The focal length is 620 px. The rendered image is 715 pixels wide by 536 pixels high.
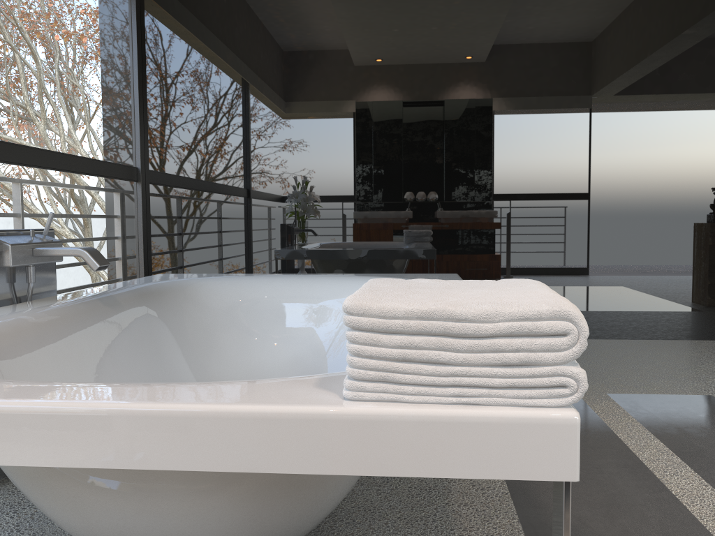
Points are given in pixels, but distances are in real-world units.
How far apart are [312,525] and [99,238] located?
6.04 m

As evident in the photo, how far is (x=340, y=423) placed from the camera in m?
0.75

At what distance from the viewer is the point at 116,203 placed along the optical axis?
23.3 feet

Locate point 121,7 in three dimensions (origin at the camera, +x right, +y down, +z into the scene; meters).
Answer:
(-2.91, -3.14, 7.63)

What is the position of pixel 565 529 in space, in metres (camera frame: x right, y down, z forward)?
(0.26, 0.33, 0.77)

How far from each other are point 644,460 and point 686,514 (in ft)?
1.16

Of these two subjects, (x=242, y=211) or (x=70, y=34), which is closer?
(x=242, y=211)

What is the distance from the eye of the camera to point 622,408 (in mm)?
2398

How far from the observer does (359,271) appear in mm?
3884

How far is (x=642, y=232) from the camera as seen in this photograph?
12.2 ft

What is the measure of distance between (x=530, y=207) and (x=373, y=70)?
50.1 inches

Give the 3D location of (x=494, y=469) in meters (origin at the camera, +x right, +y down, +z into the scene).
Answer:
(0.16, 0.25, 0.74)

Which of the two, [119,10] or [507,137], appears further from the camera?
[119,10]

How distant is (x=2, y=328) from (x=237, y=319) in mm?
1100

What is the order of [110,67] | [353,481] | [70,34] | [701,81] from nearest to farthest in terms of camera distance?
[353,481] < [701,81] < [110,67] < [70,34]

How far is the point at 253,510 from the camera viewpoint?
1.07m

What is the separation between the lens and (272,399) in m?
0.79

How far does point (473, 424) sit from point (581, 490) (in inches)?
44.5

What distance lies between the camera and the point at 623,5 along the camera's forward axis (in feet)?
12.0

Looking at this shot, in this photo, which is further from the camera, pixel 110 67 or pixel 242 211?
pixel 110 67

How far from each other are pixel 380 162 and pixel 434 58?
709mm

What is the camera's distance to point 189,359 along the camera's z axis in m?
2.29

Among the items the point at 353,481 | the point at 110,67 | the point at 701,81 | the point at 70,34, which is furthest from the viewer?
the point at 70,34
